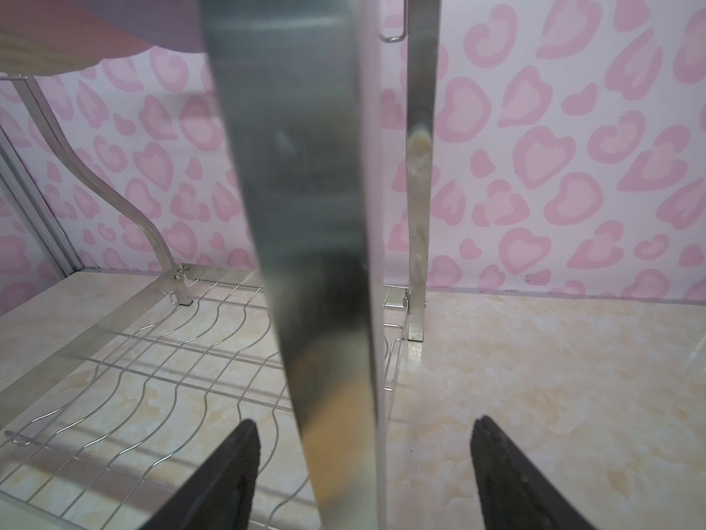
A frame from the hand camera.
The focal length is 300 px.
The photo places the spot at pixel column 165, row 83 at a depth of 0.451 meters.
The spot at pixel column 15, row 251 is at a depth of 0.594 meters.
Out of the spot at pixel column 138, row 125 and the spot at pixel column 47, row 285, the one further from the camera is the spot at pixel column 47, row 285.
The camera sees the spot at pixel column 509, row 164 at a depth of 0.402 meters.
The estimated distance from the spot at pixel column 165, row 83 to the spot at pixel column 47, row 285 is 0.502 meters.
